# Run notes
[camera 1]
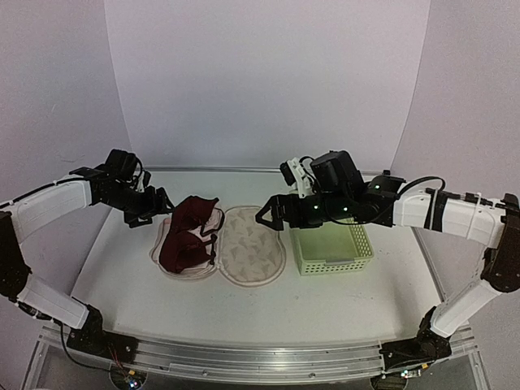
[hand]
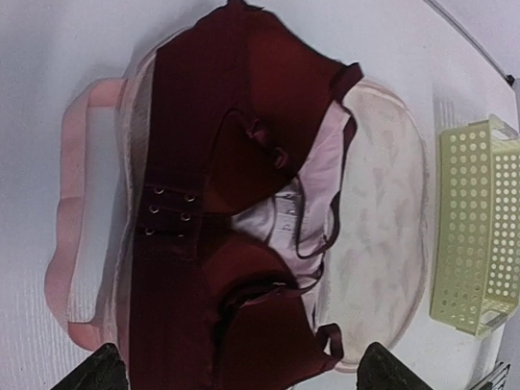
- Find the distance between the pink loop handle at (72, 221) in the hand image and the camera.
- 196 millimetres
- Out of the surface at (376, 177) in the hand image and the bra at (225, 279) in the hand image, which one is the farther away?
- the surface at (376, 177) in the hand image
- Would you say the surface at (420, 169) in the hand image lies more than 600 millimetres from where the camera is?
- no
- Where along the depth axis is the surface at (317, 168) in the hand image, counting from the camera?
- 246 millimetres
